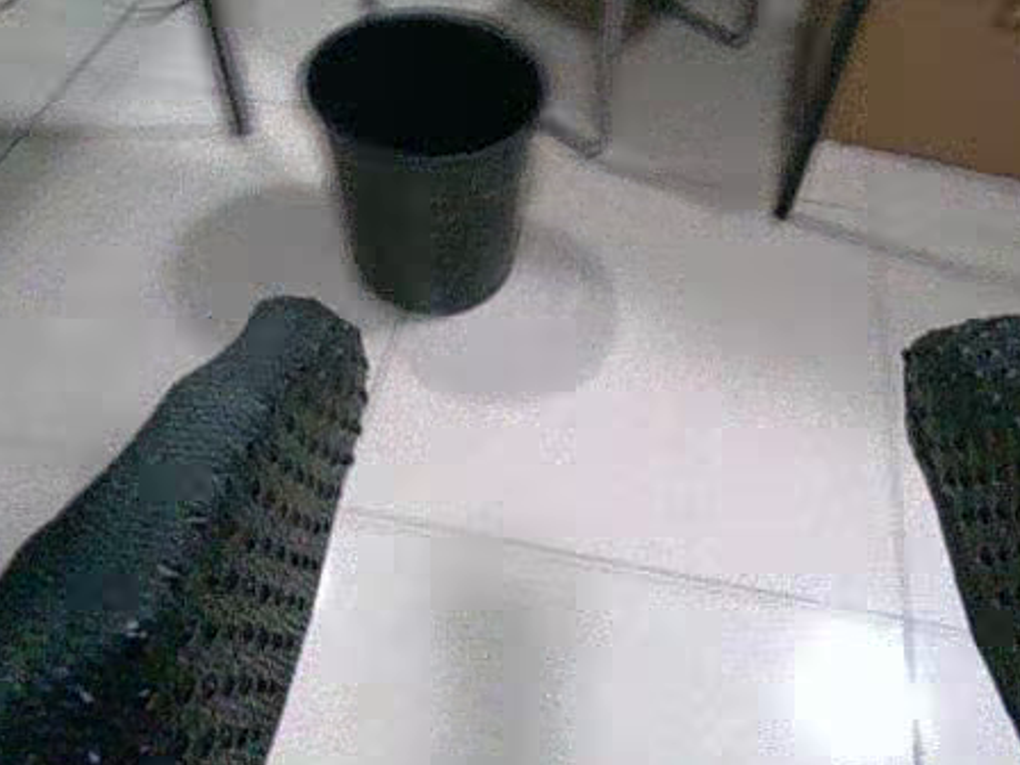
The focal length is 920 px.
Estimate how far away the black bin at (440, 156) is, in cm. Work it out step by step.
Actual span: about 19.1 cm
Opposite edges: (340, 186), (534, 128)
Span in the image = sqrt((534 - 340)^2 + (186 - 128)^2) = 202 px
Depth = focal length * actual span / span in the image = 920 * 19.1 / 202 = 87.0 cm
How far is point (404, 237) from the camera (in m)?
0.875
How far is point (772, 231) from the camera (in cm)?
105.5
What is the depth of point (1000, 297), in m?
1.002
